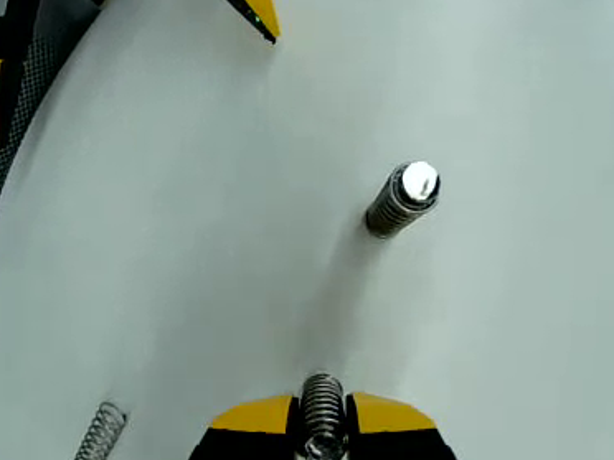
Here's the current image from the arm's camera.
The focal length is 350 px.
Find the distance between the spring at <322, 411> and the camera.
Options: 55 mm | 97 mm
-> 97 mm
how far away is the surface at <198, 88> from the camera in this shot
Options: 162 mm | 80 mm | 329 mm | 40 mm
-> 162 mm
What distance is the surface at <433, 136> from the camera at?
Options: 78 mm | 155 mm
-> 155 mm
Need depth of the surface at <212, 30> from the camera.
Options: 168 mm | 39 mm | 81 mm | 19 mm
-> 168 mm
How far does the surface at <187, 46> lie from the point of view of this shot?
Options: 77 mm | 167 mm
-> 167 mm
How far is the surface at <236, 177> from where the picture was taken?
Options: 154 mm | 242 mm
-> 154 mm
